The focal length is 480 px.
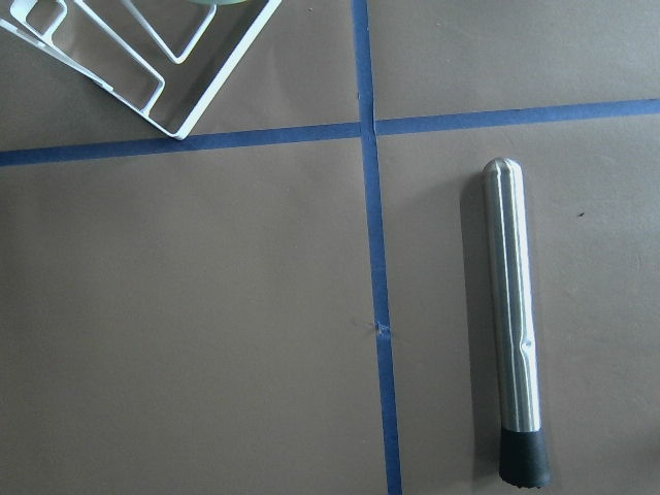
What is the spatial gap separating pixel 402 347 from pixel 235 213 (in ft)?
0.469

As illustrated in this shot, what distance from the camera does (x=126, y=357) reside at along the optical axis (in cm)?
32.4

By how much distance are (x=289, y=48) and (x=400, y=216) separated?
5.15 inches

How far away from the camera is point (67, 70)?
0.313 metres

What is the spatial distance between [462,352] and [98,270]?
250 mm

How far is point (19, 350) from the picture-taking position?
1.063 ft

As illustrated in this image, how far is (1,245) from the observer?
32.0cm

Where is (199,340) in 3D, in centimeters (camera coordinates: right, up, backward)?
(-8.8, -6.1, -32.3)

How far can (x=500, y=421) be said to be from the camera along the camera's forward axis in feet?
1.066

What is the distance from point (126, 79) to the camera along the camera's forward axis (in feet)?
1.024

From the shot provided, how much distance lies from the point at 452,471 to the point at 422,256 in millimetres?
149

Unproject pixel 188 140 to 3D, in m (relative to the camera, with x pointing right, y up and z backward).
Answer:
(-0.094, 0.072, -0.315)

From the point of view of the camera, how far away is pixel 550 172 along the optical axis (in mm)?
316

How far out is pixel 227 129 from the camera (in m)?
0.315

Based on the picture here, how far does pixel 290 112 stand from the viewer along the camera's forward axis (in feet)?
1.031

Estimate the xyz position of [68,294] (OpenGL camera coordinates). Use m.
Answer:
(-0.176, -0.030, -0.322)

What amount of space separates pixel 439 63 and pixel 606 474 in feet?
0.987

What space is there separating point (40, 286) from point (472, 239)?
291 mm
